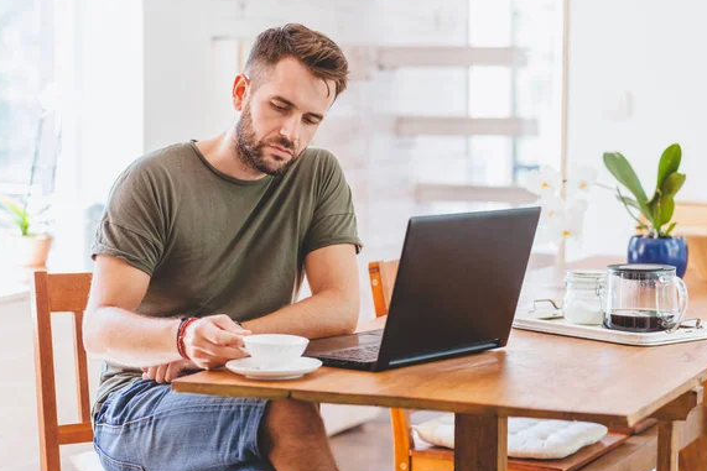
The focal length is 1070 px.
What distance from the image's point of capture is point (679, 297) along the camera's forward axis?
197 cm

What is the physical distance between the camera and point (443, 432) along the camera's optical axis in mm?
2417

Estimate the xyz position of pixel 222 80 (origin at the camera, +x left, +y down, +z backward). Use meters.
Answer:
(0.43, -0.51, -3.53)

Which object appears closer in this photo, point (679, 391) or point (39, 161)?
point (679, 391)

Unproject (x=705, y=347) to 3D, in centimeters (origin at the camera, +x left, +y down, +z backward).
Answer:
(-63, 20, -191)

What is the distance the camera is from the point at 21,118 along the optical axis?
3.27 metres

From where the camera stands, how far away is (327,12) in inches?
160

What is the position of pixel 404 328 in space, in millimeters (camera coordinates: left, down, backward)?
(-78, 142, -1636)

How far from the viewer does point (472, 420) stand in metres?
1.63

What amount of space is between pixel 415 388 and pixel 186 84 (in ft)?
6.91

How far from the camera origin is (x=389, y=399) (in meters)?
1.47

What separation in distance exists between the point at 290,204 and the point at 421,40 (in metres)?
2.64

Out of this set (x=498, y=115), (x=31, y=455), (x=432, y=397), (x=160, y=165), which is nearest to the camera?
(x=432, y=397)

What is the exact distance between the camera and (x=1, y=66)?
126 inches

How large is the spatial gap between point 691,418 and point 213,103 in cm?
178

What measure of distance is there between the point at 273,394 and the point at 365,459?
2479 millimetres

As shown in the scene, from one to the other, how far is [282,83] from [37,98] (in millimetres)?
1468

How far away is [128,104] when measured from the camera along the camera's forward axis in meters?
3.32

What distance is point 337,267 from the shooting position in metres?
2.25

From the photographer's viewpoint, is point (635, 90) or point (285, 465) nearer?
point (285, 465)

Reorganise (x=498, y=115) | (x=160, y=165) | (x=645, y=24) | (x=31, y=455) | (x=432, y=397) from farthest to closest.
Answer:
(x=498, y=115) > (x=645, y=24) > (x=31, y=455) > (x=160, y=165) > (x=432, y=397)

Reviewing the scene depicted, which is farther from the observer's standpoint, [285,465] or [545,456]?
[545,456]

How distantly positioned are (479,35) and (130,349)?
3.43m
